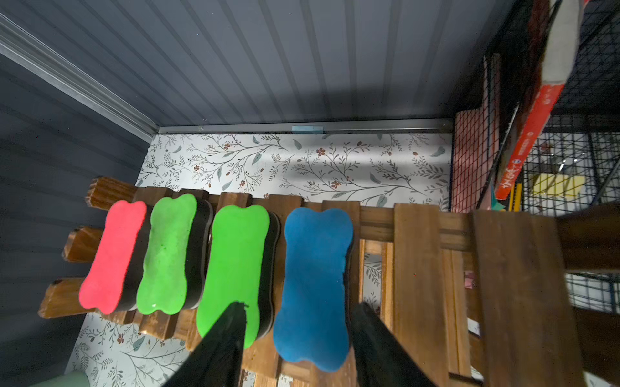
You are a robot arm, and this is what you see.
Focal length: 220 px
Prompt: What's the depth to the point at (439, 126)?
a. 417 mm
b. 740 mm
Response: a. 417 mm

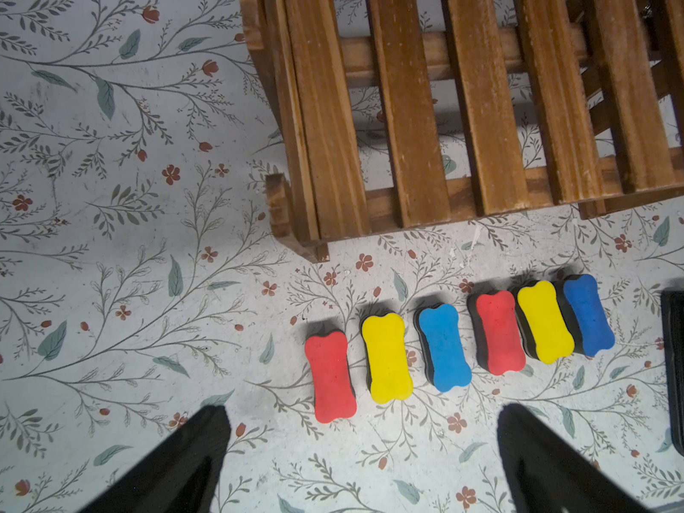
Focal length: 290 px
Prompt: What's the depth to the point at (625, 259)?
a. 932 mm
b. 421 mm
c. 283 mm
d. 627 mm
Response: c. 283 mm

